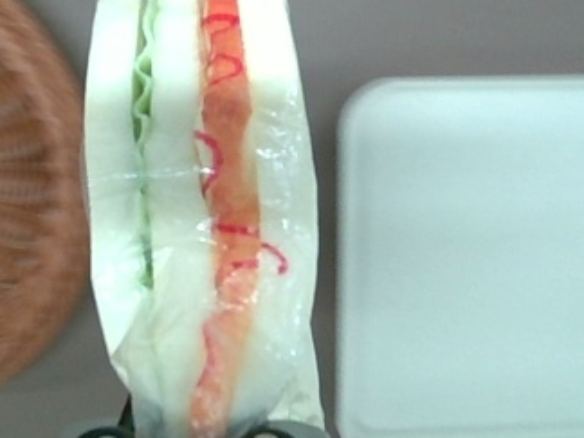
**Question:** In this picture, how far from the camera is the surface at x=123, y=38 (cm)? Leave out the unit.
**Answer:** 15.7

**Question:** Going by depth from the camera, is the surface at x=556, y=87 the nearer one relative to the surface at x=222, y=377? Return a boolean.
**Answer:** False

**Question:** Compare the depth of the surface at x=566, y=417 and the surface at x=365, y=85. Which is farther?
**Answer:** surface at x=566, y=417

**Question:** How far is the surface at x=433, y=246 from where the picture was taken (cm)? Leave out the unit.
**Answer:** 47.2

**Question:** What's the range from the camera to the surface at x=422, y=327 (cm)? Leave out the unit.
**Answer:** 48.8

